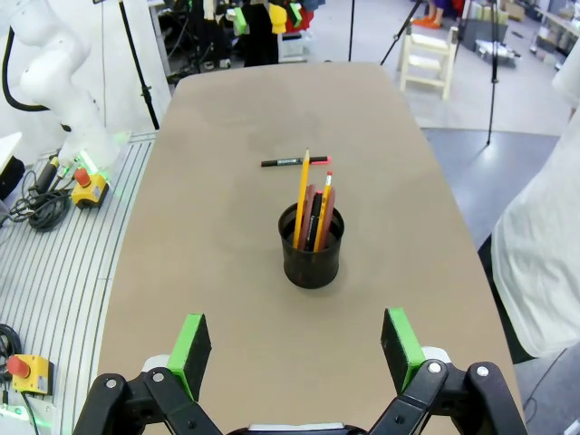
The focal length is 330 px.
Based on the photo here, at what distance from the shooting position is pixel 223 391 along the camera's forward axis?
38.0 centimetres

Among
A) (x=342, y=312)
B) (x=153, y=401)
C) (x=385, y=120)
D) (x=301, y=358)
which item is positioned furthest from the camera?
(x=385, y=120)

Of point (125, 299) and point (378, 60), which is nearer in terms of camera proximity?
point (125, 299)

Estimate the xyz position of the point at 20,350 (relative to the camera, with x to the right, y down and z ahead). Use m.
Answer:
(-0.614, 0.282, 0.524)

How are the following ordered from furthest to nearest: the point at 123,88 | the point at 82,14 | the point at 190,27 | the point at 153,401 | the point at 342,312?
the point at 190,27 → the point at 123,88 → the point at 82,14 → the point at 342,312 → the point at 153,401

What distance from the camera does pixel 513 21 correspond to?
4.734m

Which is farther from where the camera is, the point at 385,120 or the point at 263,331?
the point at 385,120

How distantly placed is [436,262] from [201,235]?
381mm

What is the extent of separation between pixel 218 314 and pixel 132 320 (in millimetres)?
137

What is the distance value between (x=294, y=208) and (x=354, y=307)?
0.525ft

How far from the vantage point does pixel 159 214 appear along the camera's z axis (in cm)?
56.4

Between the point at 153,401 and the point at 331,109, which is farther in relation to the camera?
the point at 331,109

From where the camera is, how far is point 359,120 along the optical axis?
70.6 cm

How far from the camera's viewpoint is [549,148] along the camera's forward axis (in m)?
2.121

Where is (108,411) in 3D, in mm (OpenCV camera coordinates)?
(-53, 54, 74)

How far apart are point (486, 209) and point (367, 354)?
175.9cm

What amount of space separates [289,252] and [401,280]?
18.0cm

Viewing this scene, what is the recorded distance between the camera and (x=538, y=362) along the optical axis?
1168 mm

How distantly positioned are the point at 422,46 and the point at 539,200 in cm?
233.1

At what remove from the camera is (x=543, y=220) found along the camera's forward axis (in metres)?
0.441

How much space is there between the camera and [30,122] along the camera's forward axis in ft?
5.404

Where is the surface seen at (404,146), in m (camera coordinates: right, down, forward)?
(0.239, -0.167, 0.646)

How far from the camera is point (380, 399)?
363 millimetres
